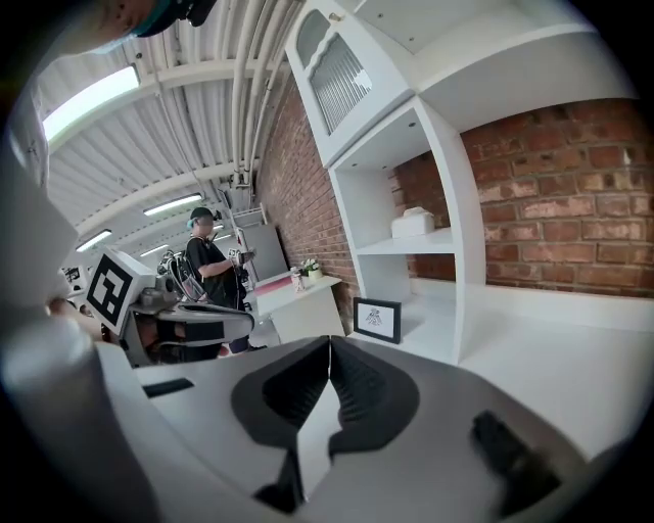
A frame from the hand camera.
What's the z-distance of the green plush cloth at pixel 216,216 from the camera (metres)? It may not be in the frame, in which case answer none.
none
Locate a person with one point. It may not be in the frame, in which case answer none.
213,274
